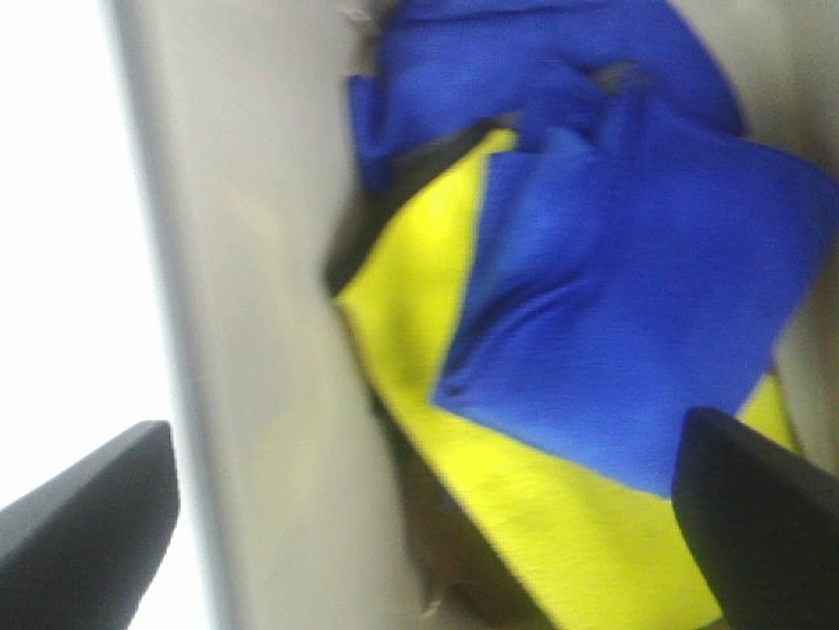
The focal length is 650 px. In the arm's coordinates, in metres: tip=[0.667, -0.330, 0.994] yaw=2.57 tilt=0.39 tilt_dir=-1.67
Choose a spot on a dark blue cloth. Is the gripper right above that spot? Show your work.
Dark blue cloth: at (459, 59)
Going straight down, the gripper lands at: (471, 377)
Gap right in the picture ≈ -0.012 m
Gap up in the picture ≈ 0.133 m
Picture right, in the arm's axes = (cos(yaw), sin(yaw)) = (cos(2.57), sin(2.57)) = (-0.841, 0.541)
Picture up, in the arm's axes = (-sin(yaw), cos(yaw)) = (-0.541, -0.841)
Move = gap right * picture right + gap up * picture up = -0.012 * (-0.841, 0.541) + 0.133 * (-0.541, -0.841) = (-0.062, -0.118) m
Goal = tip + move = (0.667, -0.330) + (-0.062, -0.118) = (0.605, -0.448) m
Length of the move = sqrt((-0.062)^2 + (-0.118)^2) = 0.133 m
Lined up (within 0.02 m)? 0.133 >= 0.02, so no
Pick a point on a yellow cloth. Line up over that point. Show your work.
Yellow cloth: at (595, 547)
Going straight down, the gripper lands at: (471, 377)
Gap right in the picture ≈ 0.044 m
Gap up in the picture ≈ -0.062 m
Picture right, in the arm's axes = (cos(yaw), sin(yaw)) = (cos(2.57), sin(2.57)) = (-0.841, 0.541)
Picture up, in the arm's axes = (-sin(yaw), cos(yaw)) = (-0.541, -0.841)
Move = gap right * picture right + gap up * picture up = 0.044 * (-0.841, 0.541) + (-0.062) * (-0.541, -0.841) = (-0.003, 0.076) m
Goal = tip + move = (0.667, -0.330) + (-0.003, 0.076) = (0.664, -0.254) m
Length of the move = sqrt((-0.003)^2 + 0.076^2) = 0.076 m
Lined up to begin with (within 0.02 m)? 0.076 >= 0.02, so no
